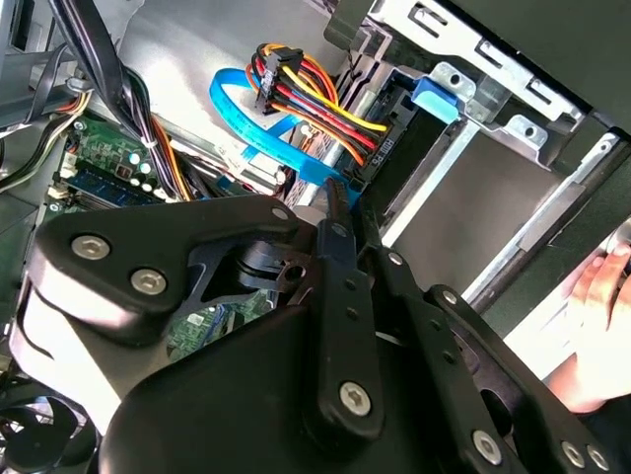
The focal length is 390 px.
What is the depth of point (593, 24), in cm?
11.4
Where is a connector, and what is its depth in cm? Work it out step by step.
Location: (283, 56)
Opposite edges: (266, 113), (288, 48)
Size in pixels = √((288 − 266)² + (113 − 48)²) = 69 px
Physical size ≈ 2.4 cm
Distance = focal length × physical size / size in pixels = 390 × 2.4 / 69 = 13.6 cm
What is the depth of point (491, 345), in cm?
10.7
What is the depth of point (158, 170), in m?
0.240
